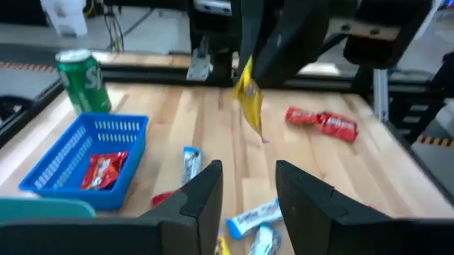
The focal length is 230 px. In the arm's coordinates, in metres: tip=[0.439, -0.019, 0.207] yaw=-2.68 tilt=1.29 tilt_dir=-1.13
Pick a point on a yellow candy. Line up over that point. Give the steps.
Yellow candy: at (248, 94)
Going straight down, the gripper lands: below the image
Offset right in the image ≈ 0.001 m
Offset up in the image ≈ 0.047 m
Image right, in the arm's axes = (cos(yaw), sin(yaw)) = (cos(-2.68), sin(-2.68)) = (-0.895, -0.445)
Image up, in the arm's axes = (-sin(yaw), cos(yaw)) = (0.445, -0.895)
Move = offset right * image right + offset up * image up = 0.001 * (-0.895, -0.445) + 0.047 * (0.445, -0.895) = (0.020, -0.043) m
New position = tip + move = (0.439, -0.019) + (0.020, -0.043) = (0.459, -0.062) m
Distance to move = sqrt(0.020^2 + (-0.043)^2) = 0.047 m
Lined up to begin with (within 0.02 m)? 0.047 >= 0.02, so no
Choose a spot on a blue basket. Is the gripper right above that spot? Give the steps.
Blue basket: at (100, 133)
Going straight down, the gripper lands: below the image
Offset right in the image ≈ -0.220 m
Offset up in the image ≈ 0.236 m
Image right, in the arm's axes = (cos(yaw), sin(yaw)) = (cos(-2.68), sin(-2.68)) = (-0.895, -0.445)
Image up, in the arm's axes = (-sin(yaw), cos(yaw)) = (0.445, -0.895)
Move = offset right * image right + offset up * image up = -0.220 * (-0.895, -0.445) + 0.236 * (0.445, -0.895) = (0.302, -0.113) m
New position = tip + move = (0.439, -0.019) + (0.302, -0.113) = (0.741, -0.132) m
Distance to move = sqrt(0.302^2 + (-0.113)^2) = 0.322 m
Lined up (within 0.02 m)? 0.322 >= 0.02, so no
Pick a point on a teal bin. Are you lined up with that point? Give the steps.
Teal bin: at (21, 208)
Going straight down, the gripper lands: below the image
Offset right in the image ≈ -0.213 m
Offset up in the image ≈ 0.063 m
Image right, in the arm's axes = (cos(yaw), sin(yaw)) = (cos(-2.68), sin(-2.68)) = (-0.895, -0.445)
Image up, in the arm's axes = (-sin(yaw), cos(yaw)) = (0.445, -0.895)
Move = offset right * image right + offset up * image up = -0.213 * (-0.895, -0.445) + 0.063 * (0.445, -0.895) = (0.219, 0.038) m
New position = tip + move = (0.439, -0.019) + (0.219, 0.038) = (0.658, 0.019) m
Distance to move = sqrt(0.219^2 + 0.038^2) = 0.222 m
Lined up (within 0.02 m)? 0.222 >= 0.02, so no
